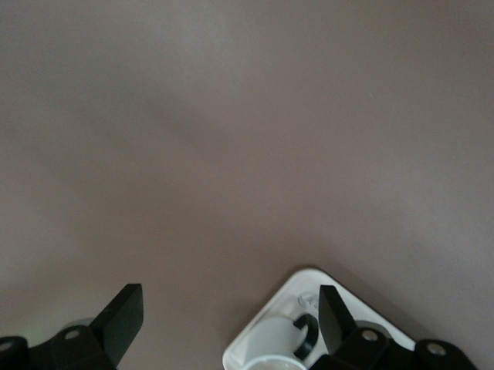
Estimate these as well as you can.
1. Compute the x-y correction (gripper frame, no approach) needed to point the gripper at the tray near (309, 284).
Right: 9 centimeters, then down: 9 centimeters.
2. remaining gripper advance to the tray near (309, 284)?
24 centimeters.
